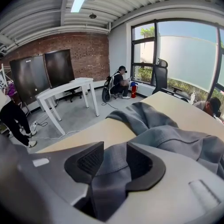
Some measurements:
From where the camera sits, does the white table located at column 65, row 88 lie nearer than the black office chair located at column 161, row 75? True or false? True
which of the surface at column 73, row 92 and the surface at column 63, row 77 does the camera see from farther away I'd go with the surface at column 73, row 92.
Does the surface at column 68, row 110 appear deeper in the image than the surface at column 90, row 73? True or false? False
In terms of distance to the camera, which is greater: the surface at column 146, row 64 or the surface at column 103, row 71? The surface at column 103, row 71 is farther.
How much distance separates the camera from the surface at column 170, row 116? The surface at column 170, row 116 sits about 0.19 m away.
